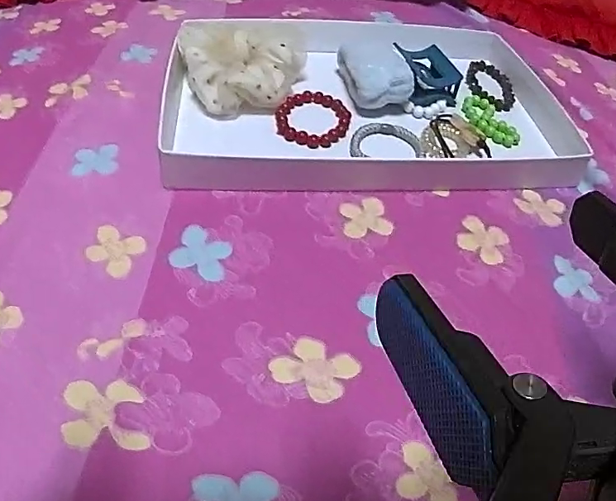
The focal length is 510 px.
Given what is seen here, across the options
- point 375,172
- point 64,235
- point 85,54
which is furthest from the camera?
point 85,54

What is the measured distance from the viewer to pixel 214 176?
13.09 inches

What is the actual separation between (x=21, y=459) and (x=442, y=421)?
204 millimetres

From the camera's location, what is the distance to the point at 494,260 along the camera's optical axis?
1.070 ft

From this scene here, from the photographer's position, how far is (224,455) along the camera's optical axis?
227mm

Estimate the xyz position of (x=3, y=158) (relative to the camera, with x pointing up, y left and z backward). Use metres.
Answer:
(0.065, 0.231, -0.334)

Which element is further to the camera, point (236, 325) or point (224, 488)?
point (236, 325)

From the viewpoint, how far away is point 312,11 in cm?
55.6

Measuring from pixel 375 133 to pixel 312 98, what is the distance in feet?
0.209

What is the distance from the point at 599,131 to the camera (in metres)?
0.440

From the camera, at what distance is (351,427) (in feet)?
0.801

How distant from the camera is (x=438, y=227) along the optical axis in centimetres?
34.2

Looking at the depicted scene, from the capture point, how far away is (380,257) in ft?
1.046

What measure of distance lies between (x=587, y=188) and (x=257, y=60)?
0.306m

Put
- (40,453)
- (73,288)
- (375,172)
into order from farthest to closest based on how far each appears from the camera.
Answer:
(375,172) > (73,288) > (40,453)

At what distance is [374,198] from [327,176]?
0.037 metres

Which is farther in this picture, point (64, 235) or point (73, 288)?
point (64, 235)

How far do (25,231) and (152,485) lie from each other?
186 mm

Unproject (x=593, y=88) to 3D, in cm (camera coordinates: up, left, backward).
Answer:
(16.3, -34.5, -51.0)

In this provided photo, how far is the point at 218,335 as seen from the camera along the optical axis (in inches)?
10.63

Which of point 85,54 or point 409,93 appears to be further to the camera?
point 85,54

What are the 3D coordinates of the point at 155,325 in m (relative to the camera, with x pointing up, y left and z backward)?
(-0.042, 0.081, -0.267)

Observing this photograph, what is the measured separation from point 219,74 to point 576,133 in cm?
30.8
